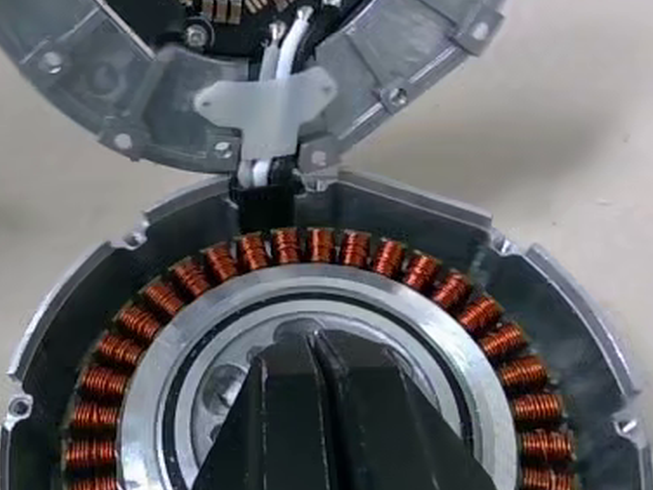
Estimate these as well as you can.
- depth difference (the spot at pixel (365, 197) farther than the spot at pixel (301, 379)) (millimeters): 36
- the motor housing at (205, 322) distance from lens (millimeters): 109
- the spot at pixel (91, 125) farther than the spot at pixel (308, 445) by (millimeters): 38
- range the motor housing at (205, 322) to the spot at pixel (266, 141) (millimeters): 33
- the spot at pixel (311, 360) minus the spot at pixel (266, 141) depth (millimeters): -22
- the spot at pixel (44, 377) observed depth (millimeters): 103
